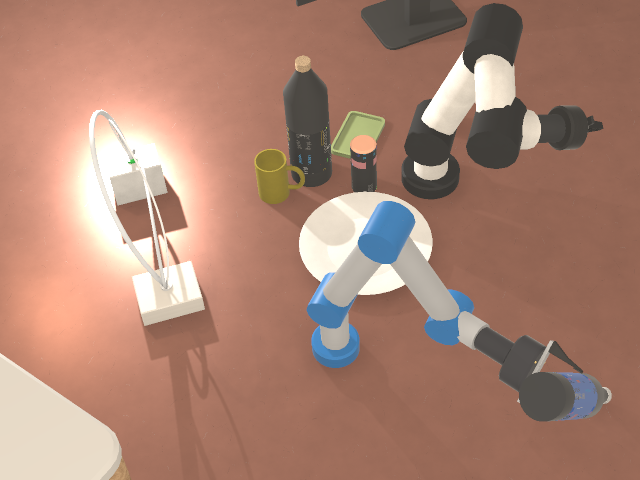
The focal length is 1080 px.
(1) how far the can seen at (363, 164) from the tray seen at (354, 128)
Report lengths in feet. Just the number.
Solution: 0.7
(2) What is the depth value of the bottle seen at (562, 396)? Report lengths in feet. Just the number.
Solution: 5.4
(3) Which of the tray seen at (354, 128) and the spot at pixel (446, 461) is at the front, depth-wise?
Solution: spot at pixel (446, 461)
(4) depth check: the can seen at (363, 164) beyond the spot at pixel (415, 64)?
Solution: No
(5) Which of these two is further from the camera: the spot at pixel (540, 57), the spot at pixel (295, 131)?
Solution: spot at pixel (540, 57)
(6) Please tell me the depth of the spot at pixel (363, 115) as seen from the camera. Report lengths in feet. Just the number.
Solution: 7.9
